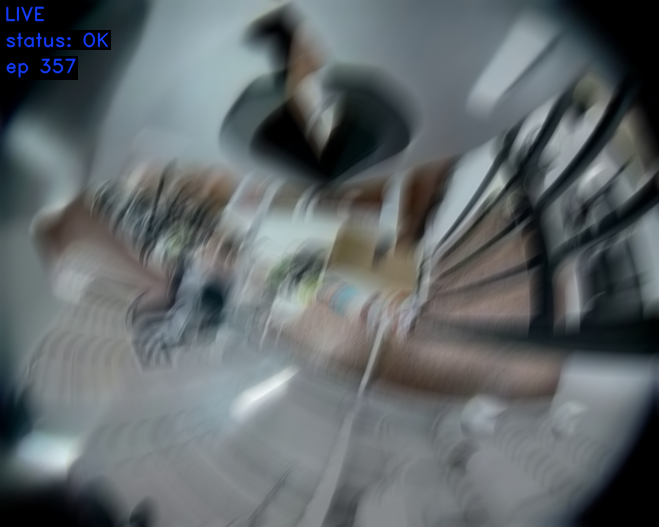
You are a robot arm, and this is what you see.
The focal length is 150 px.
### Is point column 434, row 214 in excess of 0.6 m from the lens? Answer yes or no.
yes

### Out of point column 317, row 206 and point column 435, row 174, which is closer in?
point column 435, row 174

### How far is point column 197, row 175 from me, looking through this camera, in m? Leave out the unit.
1.54

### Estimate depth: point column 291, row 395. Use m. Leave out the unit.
2.63

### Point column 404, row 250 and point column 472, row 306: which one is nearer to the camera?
point column 404, row 250

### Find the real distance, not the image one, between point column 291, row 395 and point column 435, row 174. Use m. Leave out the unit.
4.01

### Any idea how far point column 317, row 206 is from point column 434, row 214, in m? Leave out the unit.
1.13

